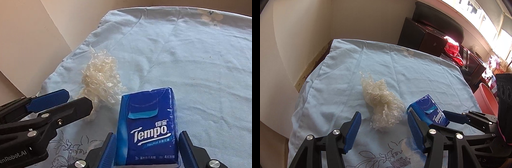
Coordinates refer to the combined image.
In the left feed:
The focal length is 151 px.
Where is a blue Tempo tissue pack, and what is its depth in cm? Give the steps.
Pixel: (149, 128)
Edges: (117, 129), (177, 127)
Size in pixels = sqrt((177 - 117)^2 + (129 - 127)^2) = 60 px
Actual size: about 5.3 cm
Depth = focal length * actual size / size in pixels = 151 * 5.3 / 60 = 13.3 cm
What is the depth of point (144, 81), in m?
0.194
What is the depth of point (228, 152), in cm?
11.8
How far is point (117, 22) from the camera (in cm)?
30.0
